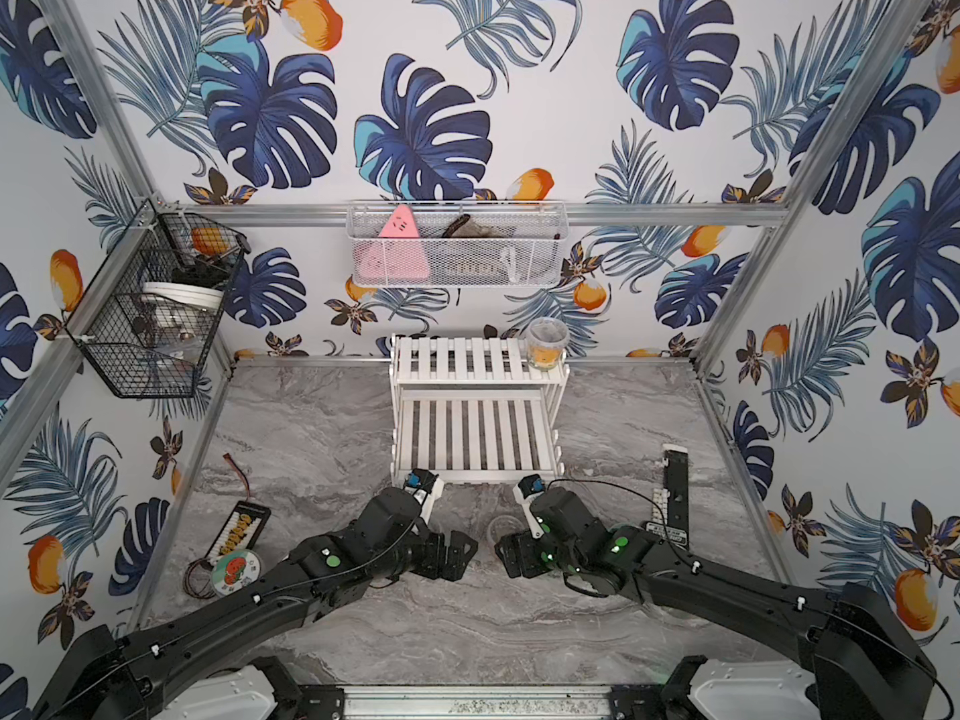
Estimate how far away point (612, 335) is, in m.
1.234
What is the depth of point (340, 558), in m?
0.586
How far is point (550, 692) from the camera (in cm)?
79.4
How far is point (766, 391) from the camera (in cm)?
103.9
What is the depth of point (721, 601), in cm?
50.8
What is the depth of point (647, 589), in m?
0.572
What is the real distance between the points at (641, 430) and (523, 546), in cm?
50.8
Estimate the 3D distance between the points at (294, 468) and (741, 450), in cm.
99.2
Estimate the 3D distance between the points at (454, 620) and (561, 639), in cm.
18.0
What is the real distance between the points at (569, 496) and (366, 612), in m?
0.432
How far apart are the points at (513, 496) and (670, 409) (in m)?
0.564
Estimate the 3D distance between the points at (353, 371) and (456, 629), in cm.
65.8
